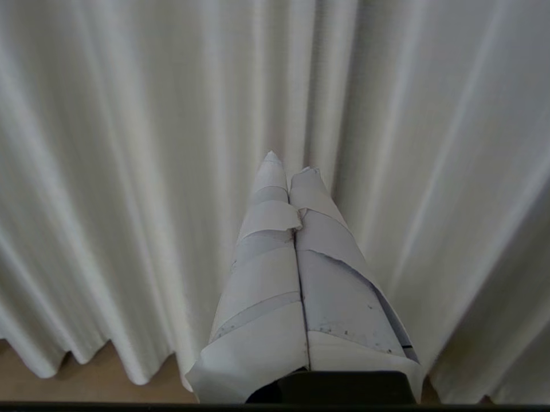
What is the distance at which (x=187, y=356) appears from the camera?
92.3 centimetres

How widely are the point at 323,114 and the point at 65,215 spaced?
48.7cm

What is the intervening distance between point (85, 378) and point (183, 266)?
2.298 ft

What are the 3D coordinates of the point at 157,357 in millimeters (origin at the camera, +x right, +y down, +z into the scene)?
(-343, 445, 1047)

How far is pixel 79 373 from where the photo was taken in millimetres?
1114

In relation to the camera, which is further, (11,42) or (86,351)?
(86,351)

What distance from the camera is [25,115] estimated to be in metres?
0.526

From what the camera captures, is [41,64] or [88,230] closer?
[41,64]

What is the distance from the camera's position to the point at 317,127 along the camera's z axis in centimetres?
54.0

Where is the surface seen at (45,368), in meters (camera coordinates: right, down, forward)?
(-0.689, 0.489, 1.050)

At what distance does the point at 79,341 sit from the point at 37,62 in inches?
33.90

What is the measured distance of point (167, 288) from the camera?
0.758 m

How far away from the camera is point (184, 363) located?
944 millimetres

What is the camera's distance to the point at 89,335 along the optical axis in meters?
1.104

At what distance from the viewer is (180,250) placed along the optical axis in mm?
700

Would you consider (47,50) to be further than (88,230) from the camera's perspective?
No

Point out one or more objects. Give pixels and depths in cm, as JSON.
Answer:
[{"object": "curtains", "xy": [61, 171], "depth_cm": 59.4}]

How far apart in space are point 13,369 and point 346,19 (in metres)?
1.372
